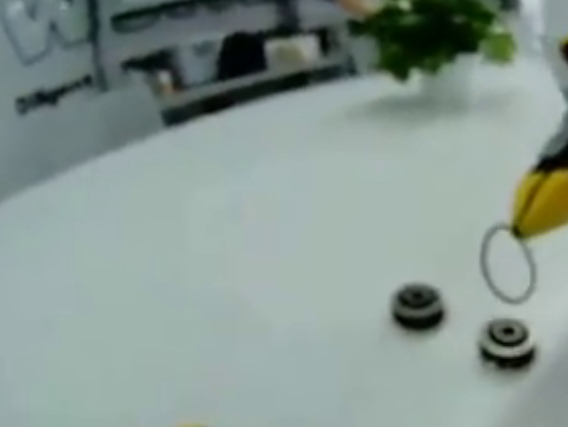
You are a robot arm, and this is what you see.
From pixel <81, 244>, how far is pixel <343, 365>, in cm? 46.6 cm.
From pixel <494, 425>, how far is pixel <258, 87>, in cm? 281.2 cm.
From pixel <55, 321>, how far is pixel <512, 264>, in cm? 49.1 cm.
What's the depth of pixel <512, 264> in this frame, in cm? 35.8 cm.
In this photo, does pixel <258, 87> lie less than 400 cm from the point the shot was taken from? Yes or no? Yes.
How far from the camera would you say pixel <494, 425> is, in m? 0.218 m.
